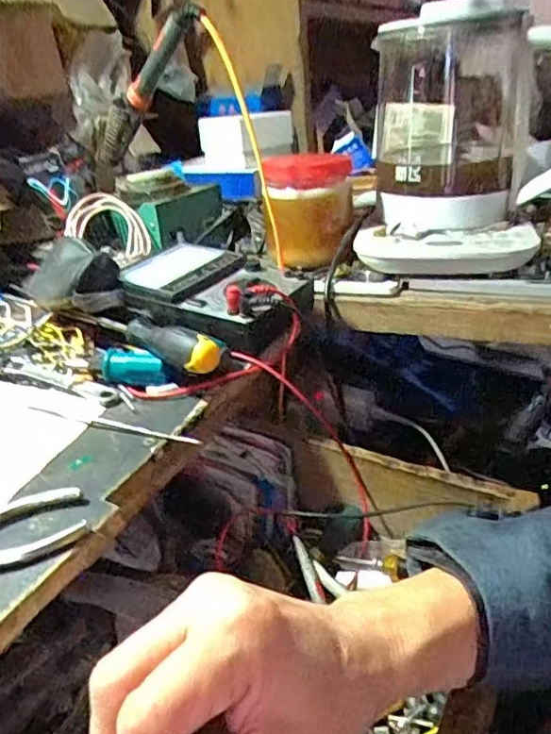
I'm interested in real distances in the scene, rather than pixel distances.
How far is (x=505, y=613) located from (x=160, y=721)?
0.180 meters

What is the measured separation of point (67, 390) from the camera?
18.22 inches

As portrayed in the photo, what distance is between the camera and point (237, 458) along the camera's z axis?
0.541 metres

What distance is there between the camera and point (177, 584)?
48.1cm

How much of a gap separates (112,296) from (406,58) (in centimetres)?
35.4

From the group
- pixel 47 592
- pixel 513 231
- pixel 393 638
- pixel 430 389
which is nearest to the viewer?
pixel 393 638

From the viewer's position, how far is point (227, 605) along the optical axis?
0.234m

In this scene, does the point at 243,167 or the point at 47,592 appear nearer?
the point at 47,592

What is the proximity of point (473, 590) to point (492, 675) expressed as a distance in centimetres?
4.1

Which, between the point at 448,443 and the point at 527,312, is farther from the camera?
the point at 448,443

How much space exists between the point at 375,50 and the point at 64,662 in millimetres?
607

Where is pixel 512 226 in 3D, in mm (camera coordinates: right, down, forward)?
(225, -133, 573)

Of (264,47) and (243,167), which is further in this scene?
(264,47)

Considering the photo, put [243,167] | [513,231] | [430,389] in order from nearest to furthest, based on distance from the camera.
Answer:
[513,231] → [243,167] → [430,389]

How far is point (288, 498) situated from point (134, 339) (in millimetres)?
195

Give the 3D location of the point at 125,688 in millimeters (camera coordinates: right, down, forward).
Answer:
(-55, 118, 221)

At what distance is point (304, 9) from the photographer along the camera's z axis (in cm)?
94.3

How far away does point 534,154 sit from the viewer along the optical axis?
0.600 m

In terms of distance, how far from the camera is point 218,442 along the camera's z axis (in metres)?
0.547

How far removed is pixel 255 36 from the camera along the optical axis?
3.179 feet

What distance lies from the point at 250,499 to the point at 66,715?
21.6 centimetres

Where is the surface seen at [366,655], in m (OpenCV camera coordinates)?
(0.038, 0.122, 0.255)

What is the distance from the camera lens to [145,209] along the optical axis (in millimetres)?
657
